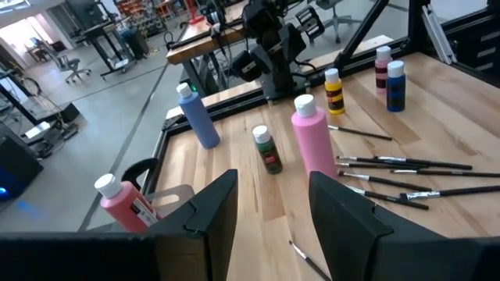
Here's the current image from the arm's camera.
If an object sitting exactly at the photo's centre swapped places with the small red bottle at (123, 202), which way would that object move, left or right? Left
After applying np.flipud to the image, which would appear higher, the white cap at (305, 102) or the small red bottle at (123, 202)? The small red bottle
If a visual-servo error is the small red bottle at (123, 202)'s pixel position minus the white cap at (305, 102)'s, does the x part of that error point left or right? Left
